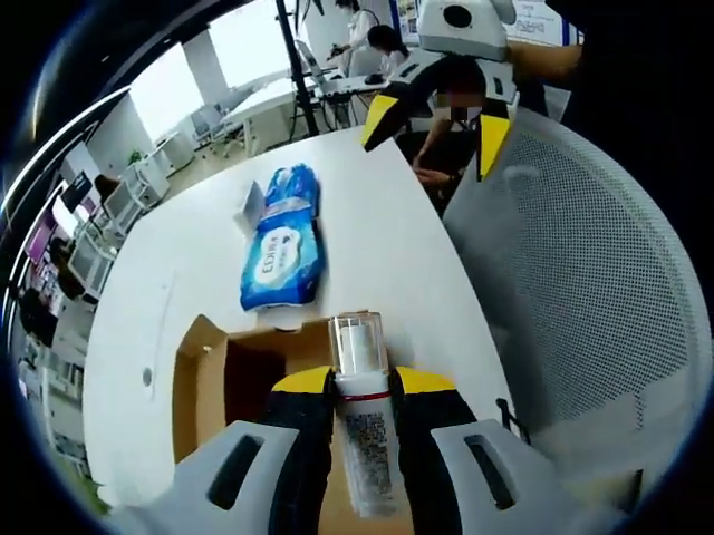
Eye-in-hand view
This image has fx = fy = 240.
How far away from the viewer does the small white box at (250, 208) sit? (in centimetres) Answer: 40.2 centimetres.
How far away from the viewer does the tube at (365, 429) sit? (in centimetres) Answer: 8.8 centimetres.
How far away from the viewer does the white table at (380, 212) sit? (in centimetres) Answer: 40.3 centimetres.
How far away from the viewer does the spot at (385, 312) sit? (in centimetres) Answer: 29.5 centimetres.
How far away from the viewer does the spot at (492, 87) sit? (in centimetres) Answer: 11.4 centimetres.
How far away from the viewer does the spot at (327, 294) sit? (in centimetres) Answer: 32.4 centimetres.
